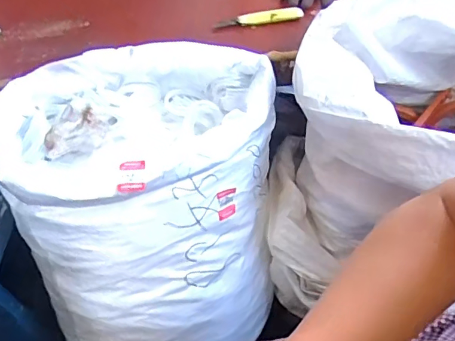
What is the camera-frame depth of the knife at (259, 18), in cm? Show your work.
Edges: (214, 26), (304, 12)
Real size parallel to the image plane: about 13.7 cm
Size in pixels = sqrt((304 - 214)^2 + (26 - 12)^2) = 91 px
Focal length: about 460 px
Distance = focal length * real size / size in pixels = 460 * 13.7 / 91 = 69.3 cm
